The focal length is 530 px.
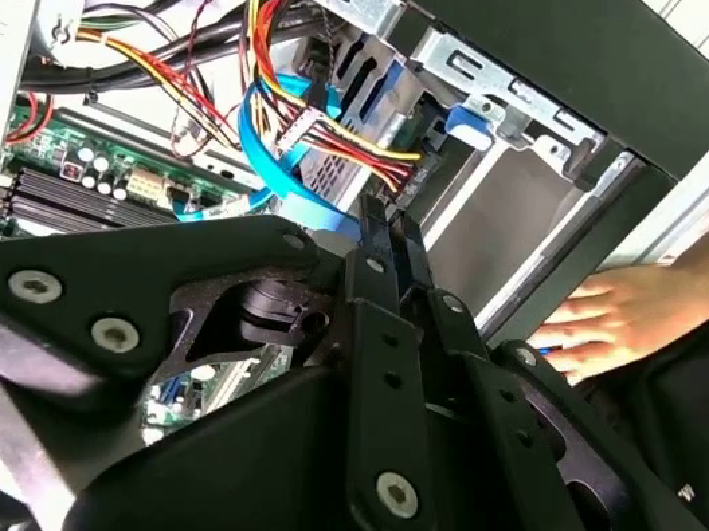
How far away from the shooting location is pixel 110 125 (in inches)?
12.15

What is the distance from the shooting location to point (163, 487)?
60 millimetres

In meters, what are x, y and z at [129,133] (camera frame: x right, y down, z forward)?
(-0.134, -0.079, 0.313)

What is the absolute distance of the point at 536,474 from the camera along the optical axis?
3.12 inches

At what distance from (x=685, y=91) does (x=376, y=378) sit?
16.7 centimetres

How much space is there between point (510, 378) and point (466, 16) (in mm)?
106

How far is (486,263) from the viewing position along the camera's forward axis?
0.28m

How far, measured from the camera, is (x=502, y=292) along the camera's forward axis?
232 millimetres

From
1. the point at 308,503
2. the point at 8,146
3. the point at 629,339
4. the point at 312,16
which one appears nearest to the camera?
the point at 308,503

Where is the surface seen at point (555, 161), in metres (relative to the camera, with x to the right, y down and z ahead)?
(0.078, -0.040, 0.208)

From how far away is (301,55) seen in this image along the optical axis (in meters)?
0.29

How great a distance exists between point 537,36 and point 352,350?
0.12 metres

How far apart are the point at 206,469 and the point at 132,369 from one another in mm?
16

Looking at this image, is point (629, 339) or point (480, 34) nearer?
point (480, 34)

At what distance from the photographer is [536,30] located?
15.9cm

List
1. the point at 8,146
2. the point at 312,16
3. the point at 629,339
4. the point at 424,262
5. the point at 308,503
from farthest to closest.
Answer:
1. the point at 629,339
2. the point at 8,146
3. the point at 312,16
4. the point at 424,262
5. the point at 308,503

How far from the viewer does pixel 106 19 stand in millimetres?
263

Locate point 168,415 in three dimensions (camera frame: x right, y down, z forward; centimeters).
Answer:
(-16.1, 13.0, 45.4)

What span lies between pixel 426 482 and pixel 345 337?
0.106ft

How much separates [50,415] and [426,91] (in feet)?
0.54

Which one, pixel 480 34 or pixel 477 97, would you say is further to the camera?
pixel 477 97

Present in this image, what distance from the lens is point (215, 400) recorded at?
442 mm

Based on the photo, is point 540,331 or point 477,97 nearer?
point 477,97
